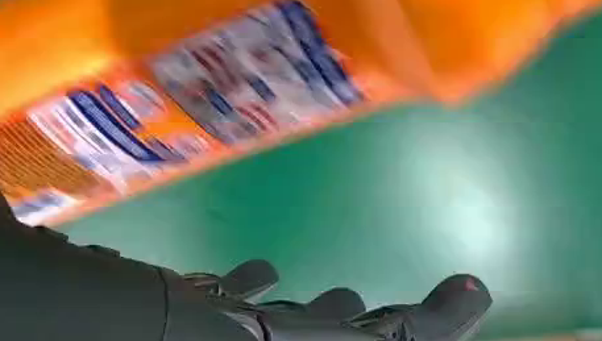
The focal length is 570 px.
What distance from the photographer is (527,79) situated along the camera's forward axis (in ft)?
0.846

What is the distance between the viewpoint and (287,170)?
0.337m

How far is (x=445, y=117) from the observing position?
286mm

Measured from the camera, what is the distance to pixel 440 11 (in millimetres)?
147

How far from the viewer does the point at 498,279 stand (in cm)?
51.2

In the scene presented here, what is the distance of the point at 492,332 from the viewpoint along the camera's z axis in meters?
0.702

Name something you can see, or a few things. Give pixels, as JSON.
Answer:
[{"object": "bottle", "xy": [312, 20]}]

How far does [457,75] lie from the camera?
160 millimetres
